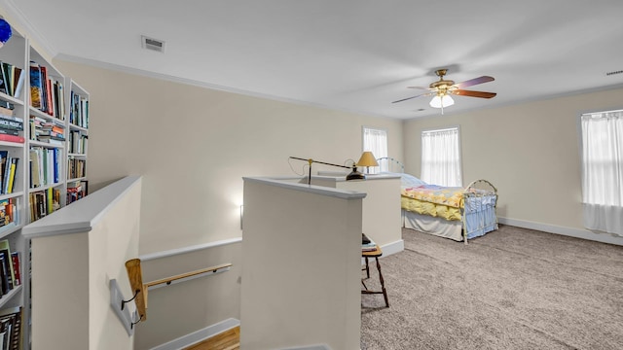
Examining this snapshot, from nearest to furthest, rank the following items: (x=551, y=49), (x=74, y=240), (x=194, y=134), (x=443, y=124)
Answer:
(x=74, y=240), (x=551, y=49), (x=194, y=134), (x=443, y=124)

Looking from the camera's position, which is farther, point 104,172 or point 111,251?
point 104,172

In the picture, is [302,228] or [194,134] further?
[194,134]

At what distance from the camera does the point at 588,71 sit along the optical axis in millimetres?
2918

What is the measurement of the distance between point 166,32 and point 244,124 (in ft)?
5.62

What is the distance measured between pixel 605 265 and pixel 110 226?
5.10 m

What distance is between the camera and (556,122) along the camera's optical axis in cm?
406

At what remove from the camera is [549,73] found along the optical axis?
2.98 meters

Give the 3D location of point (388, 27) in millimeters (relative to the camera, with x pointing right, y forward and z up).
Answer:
(648, 1952, 1236)

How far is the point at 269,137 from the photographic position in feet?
12.9

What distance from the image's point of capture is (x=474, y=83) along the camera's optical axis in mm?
2420

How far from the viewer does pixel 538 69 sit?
2.85 metres

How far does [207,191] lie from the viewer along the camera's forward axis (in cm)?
336

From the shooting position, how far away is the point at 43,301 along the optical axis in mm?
825

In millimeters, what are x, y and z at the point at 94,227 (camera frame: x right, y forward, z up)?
(-856, 921, -206)

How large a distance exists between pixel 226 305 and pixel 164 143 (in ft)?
8.09

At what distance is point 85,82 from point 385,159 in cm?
557

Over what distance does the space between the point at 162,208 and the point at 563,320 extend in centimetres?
425

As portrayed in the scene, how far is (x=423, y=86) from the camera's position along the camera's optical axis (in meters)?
3.43

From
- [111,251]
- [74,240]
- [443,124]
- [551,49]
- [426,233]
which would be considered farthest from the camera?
[443,124]

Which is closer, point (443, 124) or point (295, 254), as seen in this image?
point (295, 254)

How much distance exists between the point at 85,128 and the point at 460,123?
646 centimetres

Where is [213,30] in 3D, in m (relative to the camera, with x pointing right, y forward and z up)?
(-0.84, 2.01, 1.25)
